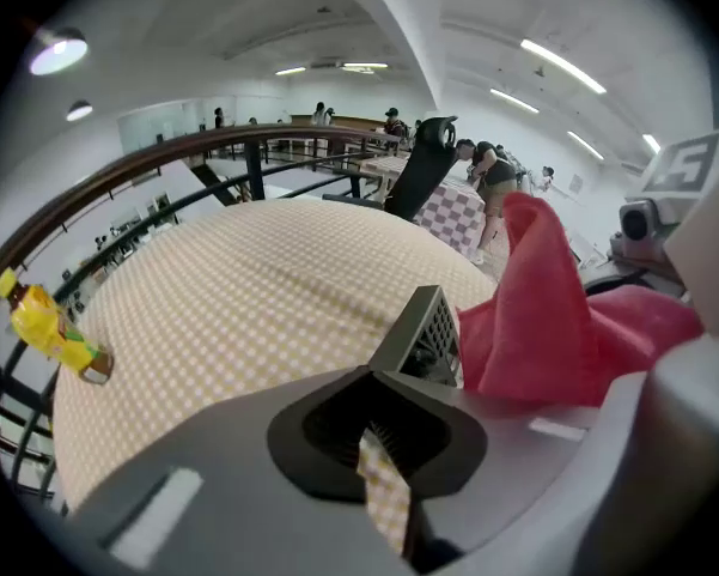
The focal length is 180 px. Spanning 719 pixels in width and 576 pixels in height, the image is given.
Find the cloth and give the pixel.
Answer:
(549, 313)

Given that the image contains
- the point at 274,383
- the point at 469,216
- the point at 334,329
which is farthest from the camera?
the point at 469,216

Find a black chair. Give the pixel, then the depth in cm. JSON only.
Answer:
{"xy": [421, 168], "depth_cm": 83.5}

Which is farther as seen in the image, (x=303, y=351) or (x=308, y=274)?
(x=308, y=274)

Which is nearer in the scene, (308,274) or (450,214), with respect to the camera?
(308,274)

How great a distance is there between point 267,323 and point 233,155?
6.880 metres

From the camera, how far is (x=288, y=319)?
26.8 centimetres

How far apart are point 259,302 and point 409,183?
100.6 cm

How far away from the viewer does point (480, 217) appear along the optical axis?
1.173 m

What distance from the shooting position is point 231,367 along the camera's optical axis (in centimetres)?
21.2

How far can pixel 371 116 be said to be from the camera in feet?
16.294

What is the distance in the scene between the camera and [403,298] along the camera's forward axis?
1.063 ft

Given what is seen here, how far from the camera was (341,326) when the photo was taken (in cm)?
26.9

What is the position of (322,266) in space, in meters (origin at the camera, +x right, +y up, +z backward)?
(-0.073, 0.042, -0.351)

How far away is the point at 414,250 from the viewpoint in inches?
17.38

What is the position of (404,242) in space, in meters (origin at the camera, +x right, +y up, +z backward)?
(0.120, 0.121, -0.461)

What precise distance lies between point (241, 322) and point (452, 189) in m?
1.544

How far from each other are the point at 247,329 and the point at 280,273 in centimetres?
12.1

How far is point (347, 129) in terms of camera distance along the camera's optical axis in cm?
117.7
